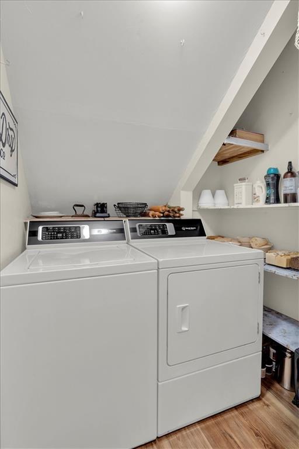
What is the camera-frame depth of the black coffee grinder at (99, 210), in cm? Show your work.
Opposite edges: (92, 214), (109, 214)
True span across the line of sight ≈ 16.5 cm
Span in the image = 109 − 92 = 17 px
Focal length ≈ 220 px
Distance = focal length × true span / span in the image = 220 × 16.5 / 17 = 213.5 cm
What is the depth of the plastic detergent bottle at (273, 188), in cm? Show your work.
Opposite edges: (272, 167), (272, 204)
True span across the line of sight ≈ 33.3 cm
Span in the image = 204 − 167 = 37 px
Distance = focal length × true span / span in the image = 220 × 33.3 / 37 = 198.0 cm
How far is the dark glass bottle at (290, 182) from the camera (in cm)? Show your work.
Opposite edges: (289, 161), (289, 203)
True span across the line of sight ≈ 34.4 cm
Span in the image = 203 − 161 = 42 px
Distance = focal length × true span / span in the image = 220 × 34.4 / 42 = 180.2 cm
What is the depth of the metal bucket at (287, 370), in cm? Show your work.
Opposite edges: (286, 349), (286, 390)
True span across the line of sight ≈ 31.4 cm
Span in the image = 390 − 349 = 41 px
Distance = focal length × true span / span in the image = 220 × 31.4 / 41 = 168.5 cm
